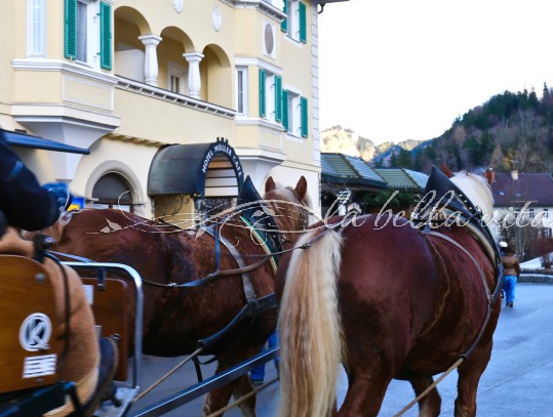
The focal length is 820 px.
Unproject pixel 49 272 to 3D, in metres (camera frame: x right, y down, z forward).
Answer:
(-0.74, 0.21, 2.71)

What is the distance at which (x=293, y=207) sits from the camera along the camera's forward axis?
21.3 ft

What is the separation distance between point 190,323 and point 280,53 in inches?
750

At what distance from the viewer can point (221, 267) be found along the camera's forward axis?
5.65 m

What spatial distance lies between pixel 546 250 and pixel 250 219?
166 feet

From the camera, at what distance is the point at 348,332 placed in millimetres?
4129

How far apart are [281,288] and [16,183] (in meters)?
1.99

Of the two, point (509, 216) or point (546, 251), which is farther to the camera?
point (546, 251)

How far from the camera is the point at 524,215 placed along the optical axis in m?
6.48

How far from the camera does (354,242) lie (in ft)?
14.1

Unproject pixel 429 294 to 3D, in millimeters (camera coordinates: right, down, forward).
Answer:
(829, 467, 4375)

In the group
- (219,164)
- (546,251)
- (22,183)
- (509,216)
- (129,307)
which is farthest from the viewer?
(546,251)

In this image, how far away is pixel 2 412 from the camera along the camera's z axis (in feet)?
8.38

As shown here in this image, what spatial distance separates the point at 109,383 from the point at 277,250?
324 cm

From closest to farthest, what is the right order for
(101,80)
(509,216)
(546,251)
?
(509,216) → (101,80) → (546,251)

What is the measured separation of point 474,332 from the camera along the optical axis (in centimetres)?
497

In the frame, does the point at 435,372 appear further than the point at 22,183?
Yes

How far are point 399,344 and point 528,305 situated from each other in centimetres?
1839

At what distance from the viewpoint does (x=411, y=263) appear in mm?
4306

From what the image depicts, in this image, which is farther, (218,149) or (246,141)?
(246,141)

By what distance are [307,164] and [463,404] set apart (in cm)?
2031

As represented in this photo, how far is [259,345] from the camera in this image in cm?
585

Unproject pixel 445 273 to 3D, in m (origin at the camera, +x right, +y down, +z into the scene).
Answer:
(0.97, 0.37, 4.60)
